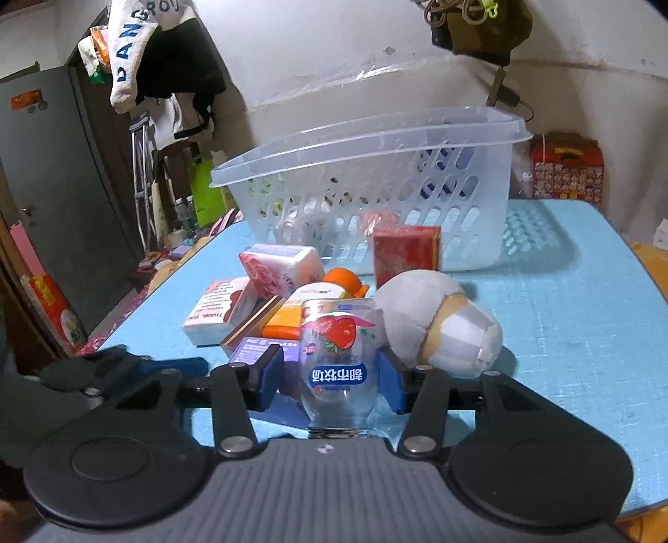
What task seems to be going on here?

The gripper seems to be picking up items from the table, probably to put them in the basket.

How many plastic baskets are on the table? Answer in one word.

One

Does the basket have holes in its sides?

Yes, the sides of the basket are full of holes.

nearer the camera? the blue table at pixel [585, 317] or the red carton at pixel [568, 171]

the blue table

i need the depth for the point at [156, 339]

284 mm

